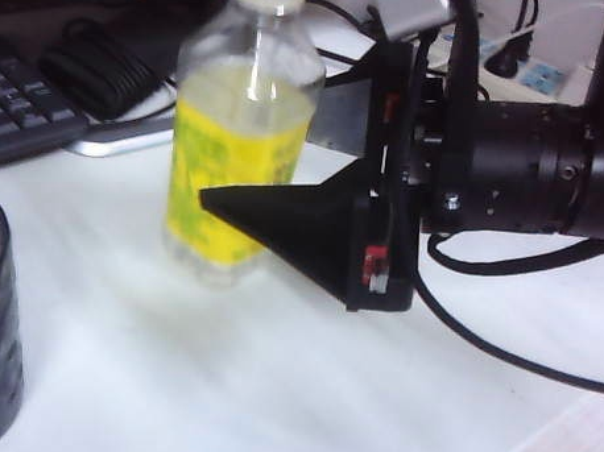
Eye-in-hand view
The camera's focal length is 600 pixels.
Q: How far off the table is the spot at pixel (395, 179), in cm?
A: around 13 centimetres
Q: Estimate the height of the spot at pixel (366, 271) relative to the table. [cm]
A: around 10 centimetres
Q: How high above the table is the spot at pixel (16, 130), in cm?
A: around 3 centimetres
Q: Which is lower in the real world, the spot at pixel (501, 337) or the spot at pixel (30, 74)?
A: the spot at pixel (501, 337)
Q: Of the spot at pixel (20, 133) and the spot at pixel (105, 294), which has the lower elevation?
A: the spot at pixel (105, 294)
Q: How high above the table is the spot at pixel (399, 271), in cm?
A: around 11 centimetres
